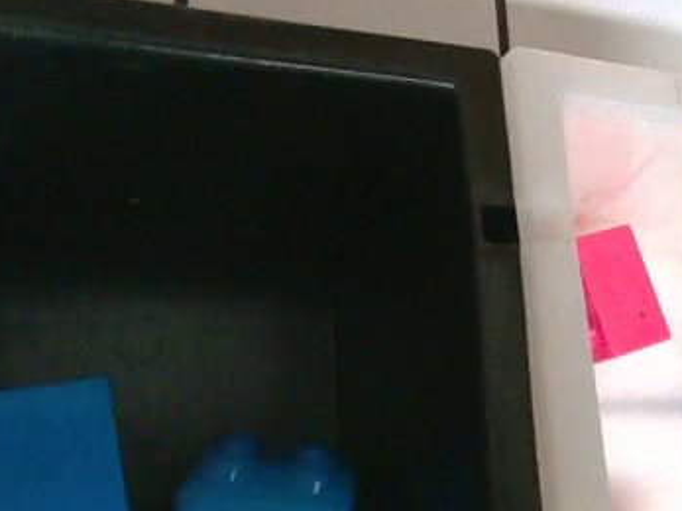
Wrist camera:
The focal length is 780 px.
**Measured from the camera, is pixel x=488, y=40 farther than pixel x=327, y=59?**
Yes.

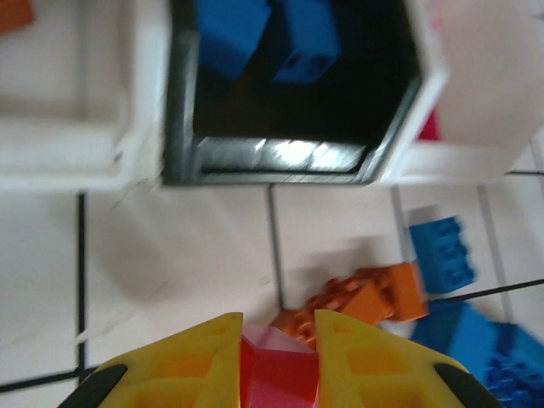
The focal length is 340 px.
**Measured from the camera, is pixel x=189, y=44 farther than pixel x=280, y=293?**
No.

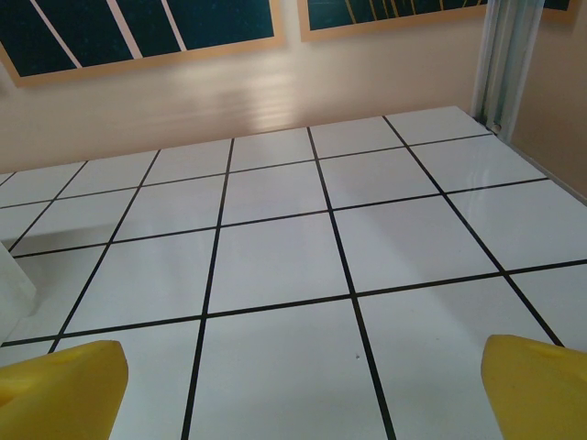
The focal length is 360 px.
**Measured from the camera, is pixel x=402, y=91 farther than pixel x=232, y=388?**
Yes.

